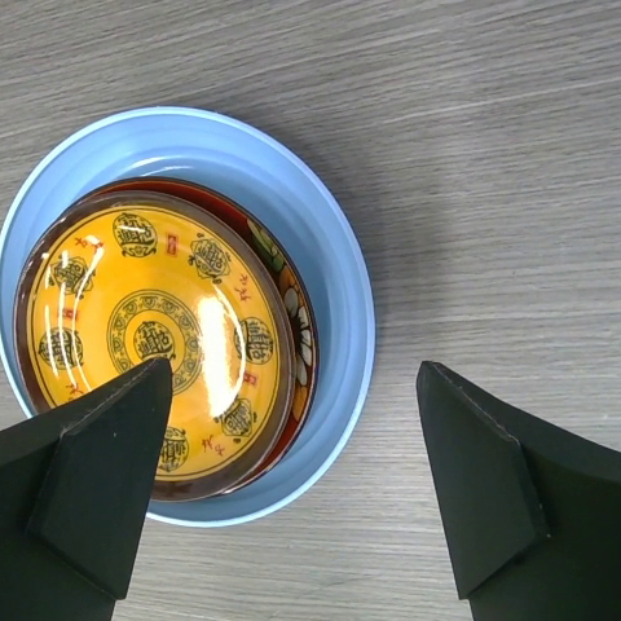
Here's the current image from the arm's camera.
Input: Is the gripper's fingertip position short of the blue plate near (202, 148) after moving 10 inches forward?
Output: no
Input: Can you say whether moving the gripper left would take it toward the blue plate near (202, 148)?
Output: yes
